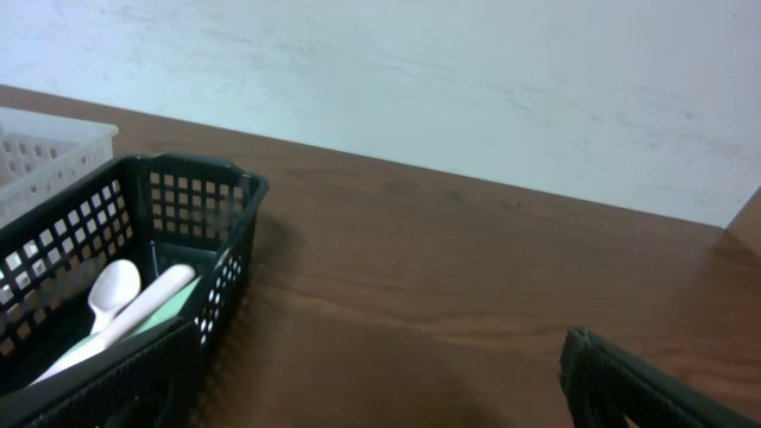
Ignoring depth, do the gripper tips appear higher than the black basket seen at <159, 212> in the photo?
no
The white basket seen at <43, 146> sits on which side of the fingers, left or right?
left
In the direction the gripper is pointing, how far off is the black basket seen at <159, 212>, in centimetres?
23.8
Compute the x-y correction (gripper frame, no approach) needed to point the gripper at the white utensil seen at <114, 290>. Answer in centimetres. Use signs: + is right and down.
-20.2, 10.5
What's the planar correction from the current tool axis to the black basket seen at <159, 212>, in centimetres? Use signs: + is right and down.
-19.5, 7.1
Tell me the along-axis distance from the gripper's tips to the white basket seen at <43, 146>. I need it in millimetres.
262
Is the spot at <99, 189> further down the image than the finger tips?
no
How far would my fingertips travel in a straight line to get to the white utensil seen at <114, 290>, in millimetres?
283
